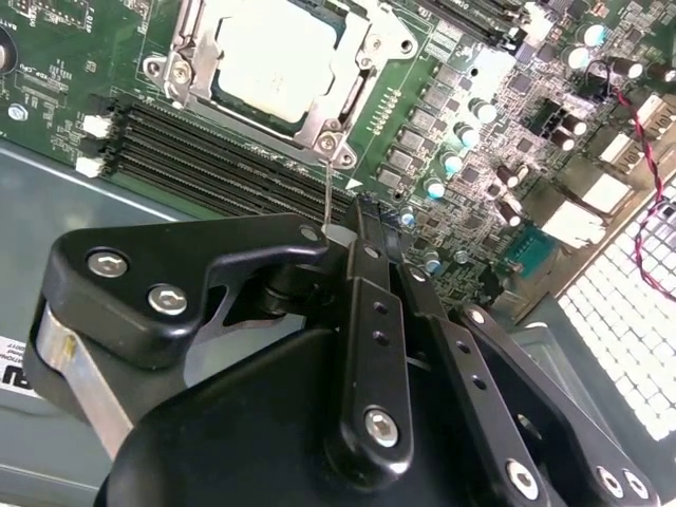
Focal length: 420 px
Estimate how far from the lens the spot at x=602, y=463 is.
8.0 centimeters.
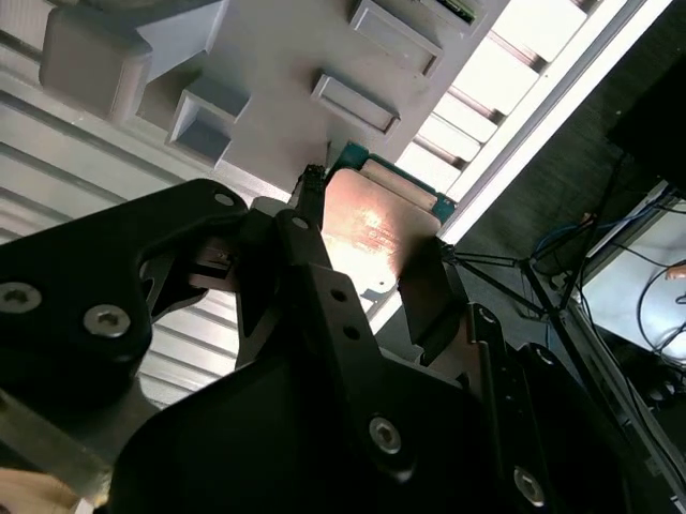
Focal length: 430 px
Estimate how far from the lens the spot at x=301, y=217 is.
11.2 centimeters.
